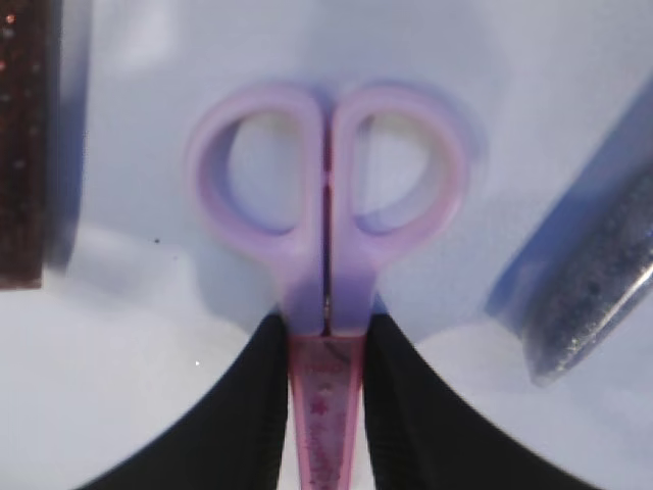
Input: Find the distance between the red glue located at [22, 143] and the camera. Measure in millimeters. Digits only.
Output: 86
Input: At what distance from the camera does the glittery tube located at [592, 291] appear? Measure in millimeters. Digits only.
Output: 98
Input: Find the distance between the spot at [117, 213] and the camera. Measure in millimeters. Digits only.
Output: 105
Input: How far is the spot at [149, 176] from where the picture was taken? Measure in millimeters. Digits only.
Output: 100
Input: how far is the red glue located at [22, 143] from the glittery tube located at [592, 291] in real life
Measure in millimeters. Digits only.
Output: 108
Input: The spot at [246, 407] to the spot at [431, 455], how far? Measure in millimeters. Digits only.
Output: 30
